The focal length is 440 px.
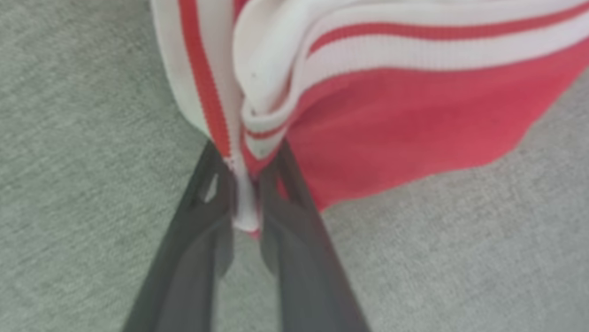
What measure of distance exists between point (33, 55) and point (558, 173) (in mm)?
154

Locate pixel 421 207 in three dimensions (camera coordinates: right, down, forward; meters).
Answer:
(0.038, 0.012, 0.139)

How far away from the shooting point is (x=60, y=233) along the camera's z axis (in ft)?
0.36

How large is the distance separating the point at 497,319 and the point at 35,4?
17.3 cm

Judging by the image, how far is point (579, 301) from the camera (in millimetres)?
168

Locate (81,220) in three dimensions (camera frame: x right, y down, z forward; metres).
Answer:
(-0.055, 0.014, 0.111)

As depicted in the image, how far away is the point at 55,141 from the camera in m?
0.10

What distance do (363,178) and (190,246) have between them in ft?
0.18

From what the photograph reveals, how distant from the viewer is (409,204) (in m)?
0.14

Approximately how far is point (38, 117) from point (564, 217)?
6.32 inches

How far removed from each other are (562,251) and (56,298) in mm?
160

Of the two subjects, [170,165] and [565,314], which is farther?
[565,314]

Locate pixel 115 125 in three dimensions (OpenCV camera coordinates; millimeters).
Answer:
(-44, -10, 103)

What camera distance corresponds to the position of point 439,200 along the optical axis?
13.9cm

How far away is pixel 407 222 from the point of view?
0.14 meters

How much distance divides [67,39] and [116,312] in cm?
7.6

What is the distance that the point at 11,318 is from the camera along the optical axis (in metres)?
0.12

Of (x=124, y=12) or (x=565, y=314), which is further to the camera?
(x=565, y=314)

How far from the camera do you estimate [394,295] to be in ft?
0.49

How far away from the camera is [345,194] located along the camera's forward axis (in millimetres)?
119
